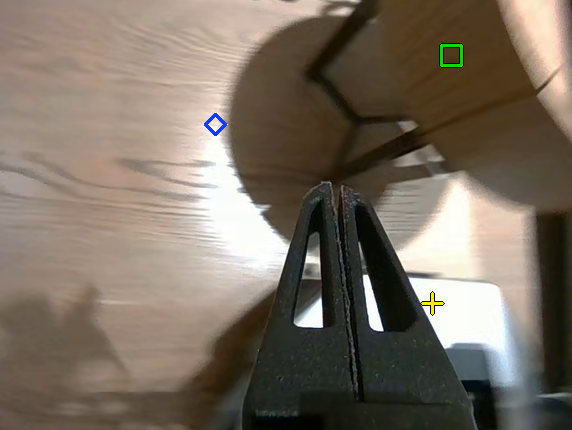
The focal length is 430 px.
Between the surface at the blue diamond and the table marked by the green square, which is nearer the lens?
The table marked by the green square
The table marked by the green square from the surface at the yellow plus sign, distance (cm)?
~43.6 cm
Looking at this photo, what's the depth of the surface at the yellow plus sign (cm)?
~67.0 cm
